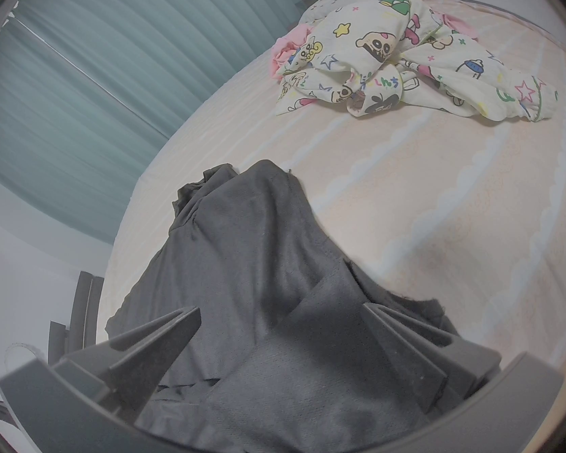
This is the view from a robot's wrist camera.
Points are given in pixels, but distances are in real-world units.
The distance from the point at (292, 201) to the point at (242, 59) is 152 centimetres.
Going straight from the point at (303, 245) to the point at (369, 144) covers 12 centimetres.
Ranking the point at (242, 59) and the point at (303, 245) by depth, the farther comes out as the point at (242, 59).
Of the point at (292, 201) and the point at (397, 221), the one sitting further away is the point at (292, 201).
